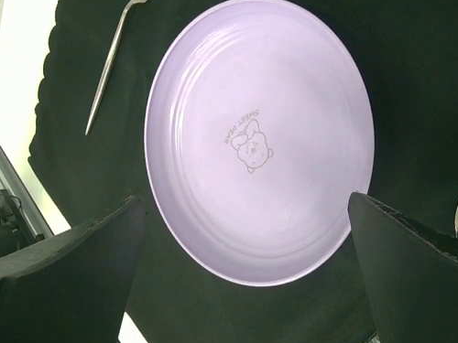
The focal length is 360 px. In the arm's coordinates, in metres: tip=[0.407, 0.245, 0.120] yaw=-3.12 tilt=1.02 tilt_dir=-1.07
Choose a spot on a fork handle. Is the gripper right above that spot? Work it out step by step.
Fork handle: pixel (111, 57)
Where the gripper would land: (337, 187)
Offset right in the picture ≈ -0.249 m
Offset up in the picture ≈ 0.122 m
Picture right, in the arm's axes = (cos(yaw), sin(yaw)) = (cos(-3.12), sin(-3.12)) = (-1.000, -0.022)
Picture up, in the arm's axes = (-sin(yaw), cos(yaw)) = (0.022, -1.000)
Move = offset right · picture right + offset up · picture up = -0.249 · (-1.000, -0.022) + 0.122 · (0.022, -1.000) = (0.252, -0.117) m
Goal = tip + move = (0.407, 0.245) + (0.252, -0.117) = (0.659, 0.128) m
Length of the move = √(0.252² + (-0.117)²) = 0.278 m
Lined up (within 0.02 m)? 0.278 ≥ 0.02, so no
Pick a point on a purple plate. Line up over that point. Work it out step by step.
Purple plate: pixel (259, 136)
Where the gripper would land: (337, 187)
Offset right in the picture ≈ -0.061 m
Offset up in the picture ≈ 0.033 m
Picture right, in the arm's axes = (cos(yaw), sin(yaw)) = (cos(-3.12), sin(-3.12)) = (-1.000, -0.022)
Picture up, in the arm's axes = (-sin(yaw), cos(yaw)) = (0.022, -1.000)
Move = offset right · picture right + offset up · picture up = -0.061 · (-1.000, -0.022) + 0.033 · (0.022, -1.000) = (0.062, -0.032) m
Goal = tip + move = (0.407, 0.245) + (0.062, -0.032) = (0.469, 0.213) m
Length of the move = √(0.062² + (-0.032)²) = 0.070 m
Lined up to begin with (within 0.02 m)? 0.070 ≥ 0.02, so no
